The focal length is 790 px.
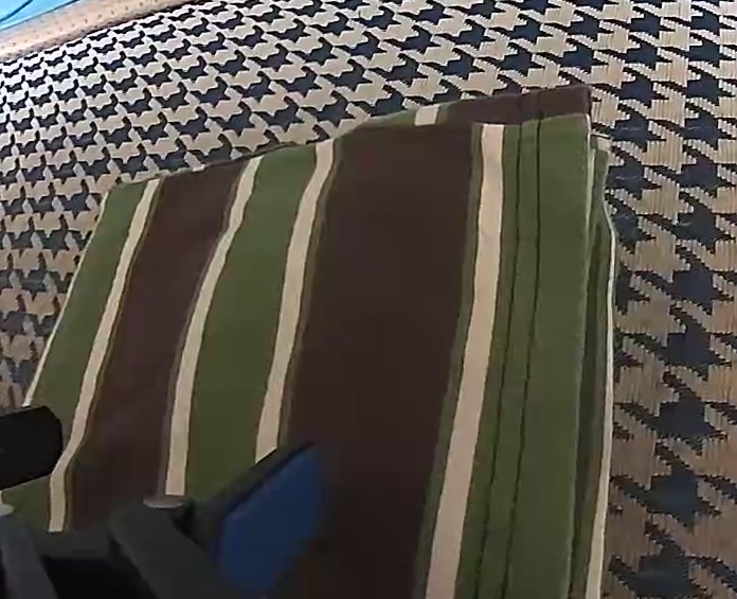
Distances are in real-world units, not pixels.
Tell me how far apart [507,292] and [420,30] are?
203 mm

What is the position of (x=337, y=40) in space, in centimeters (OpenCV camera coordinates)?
(-1.8, -12.2, 36.4)

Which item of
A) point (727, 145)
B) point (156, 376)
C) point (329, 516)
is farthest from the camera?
point (727, 145)

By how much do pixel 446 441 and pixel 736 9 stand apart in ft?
0.764

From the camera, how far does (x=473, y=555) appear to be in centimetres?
15.2

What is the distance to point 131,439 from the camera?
0.211 m

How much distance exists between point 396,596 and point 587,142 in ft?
0.380

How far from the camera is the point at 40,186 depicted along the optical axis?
0.383 meters

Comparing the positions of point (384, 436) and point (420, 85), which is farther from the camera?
point (420, 85)

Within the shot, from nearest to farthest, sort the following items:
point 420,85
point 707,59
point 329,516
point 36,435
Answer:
point 329,516, point 36,435, point 707,59, point 420,85

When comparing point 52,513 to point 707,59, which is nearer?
point 52,513

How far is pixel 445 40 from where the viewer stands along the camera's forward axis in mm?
334

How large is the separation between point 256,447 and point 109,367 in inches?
2.72

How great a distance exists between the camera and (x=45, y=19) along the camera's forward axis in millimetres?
527

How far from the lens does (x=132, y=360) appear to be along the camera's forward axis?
225 mm

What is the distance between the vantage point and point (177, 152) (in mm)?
353

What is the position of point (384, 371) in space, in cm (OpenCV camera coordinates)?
(0.4, 1.7, 18.3)

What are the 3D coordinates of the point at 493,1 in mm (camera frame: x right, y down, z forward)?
(54, -137, 343)

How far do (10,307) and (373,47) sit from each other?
0.665 ft

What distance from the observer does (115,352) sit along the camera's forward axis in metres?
0.233

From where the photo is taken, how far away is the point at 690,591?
162mm

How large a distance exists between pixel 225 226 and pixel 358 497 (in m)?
0.097

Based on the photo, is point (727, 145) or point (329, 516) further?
point (727, 145)
